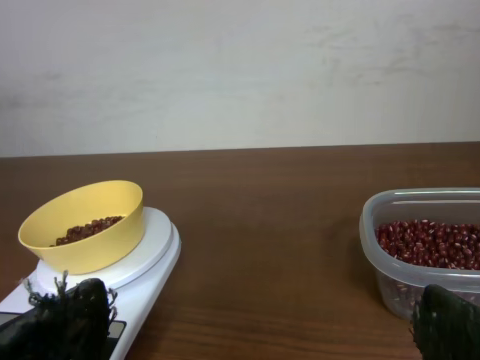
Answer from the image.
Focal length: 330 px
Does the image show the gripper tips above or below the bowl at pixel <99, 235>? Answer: below
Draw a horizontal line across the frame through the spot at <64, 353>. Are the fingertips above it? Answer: yes
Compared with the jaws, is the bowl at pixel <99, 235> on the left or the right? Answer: left
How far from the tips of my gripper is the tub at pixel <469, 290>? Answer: approx. 18.9 centimeters
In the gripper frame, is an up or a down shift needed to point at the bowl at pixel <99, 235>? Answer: down
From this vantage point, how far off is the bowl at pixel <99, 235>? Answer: approx. 29.2 centimeters
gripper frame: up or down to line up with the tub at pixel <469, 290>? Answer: down
